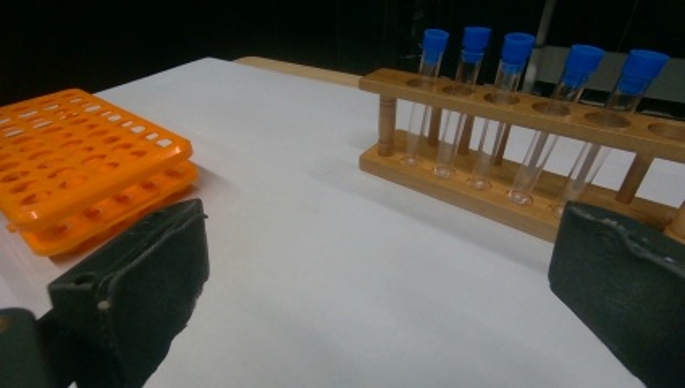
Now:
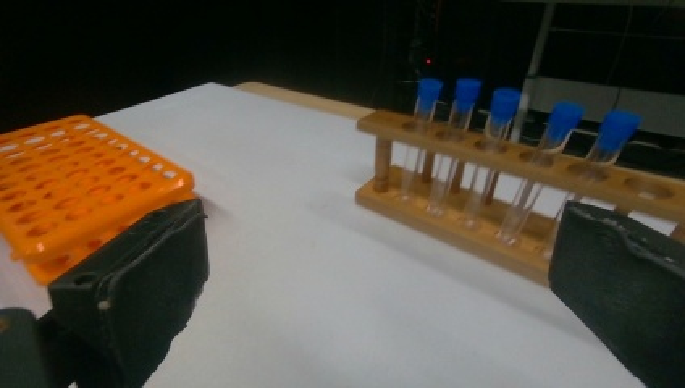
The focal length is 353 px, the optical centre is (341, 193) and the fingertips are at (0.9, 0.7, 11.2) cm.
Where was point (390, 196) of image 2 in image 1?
[395, 159]
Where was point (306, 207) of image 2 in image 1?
[308, 175]
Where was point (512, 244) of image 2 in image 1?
[525, 203]
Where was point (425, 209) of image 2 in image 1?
[433, 171]
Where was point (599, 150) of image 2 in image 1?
[620, 93]
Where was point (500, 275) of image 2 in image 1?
[511, 235]
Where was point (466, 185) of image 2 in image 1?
[475, 142]
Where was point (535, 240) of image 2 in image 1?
[548, 198]
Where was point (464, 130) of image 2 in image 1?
[472, 84]
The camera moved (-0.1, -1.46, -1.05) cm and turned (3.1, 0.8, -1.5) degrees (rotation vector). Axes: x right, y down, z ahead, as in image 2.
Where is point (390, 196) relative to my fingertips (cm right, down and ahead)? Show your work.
Same point in image 1: (395, 159)
Lens distortion: small
With the camera's turn undone = (395, 159) rotated by (-3.1, -0.8, 1.5) degrees = (390, 180)
Shift in y = 180 - 196 = -16 px
Pixels from centre = 180 - 193 = -13 px
Depth = (focal length * move down - pixels from centre * move ahead) / shift = (353 * (-1.46) - (-13) * (-1.05)) / (-16) = (-515.38 - 13.65) / (-16) = -529.03 / (-16) = 33.1 cm
Right of the camera = (x - centre x) * depth / focal length = (390 - 341) * 33.1 / 353 = 4.6 cm
Down from the camera = (y - centre y) * depth / focal length = (196 - 193) * 33.1 / 353 = 0.3 cm
From the fingertips = (right, down, depth) - fingertips = (4.6, 0.3, 33.1) - (0.9, 0.7, 11.2) = (3.7, -0.4, 21.9) cm
Is that point where the fingertips would close? no
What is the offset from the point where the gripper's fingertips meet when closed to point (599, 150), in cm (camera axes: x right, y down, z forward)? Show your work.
Same point in image 1: (620, 93)
Lens distortion: small
With the camera's turn undone = (620, 93) rotated by (-3.1, -0.8, 1.5) degrees = (611, 121)
Shift in y = 121 - 150 = -29 px
Pixels from centre = 121 - 193 = -72 px
Depth = (focal length * move down - pixels from centre * move ahead) / shift = (353 * (-1.46) - (-72) * (-1.05)) / (-29) = (-515.38 - 75.6) / (-29) = -590.98 / (-29) = 20.4 cm
Right of the camera ~ 15.1 cm
Down from the camera ~ -2.5 cm
From the fingertips = (right, down, depth) - fingertips = (15.1, -2.5, 20.4) - (0.9, 0.7, 11.2) = (14.2, -3.2, 9.2) cm
Is that point where the fingertips would close? no
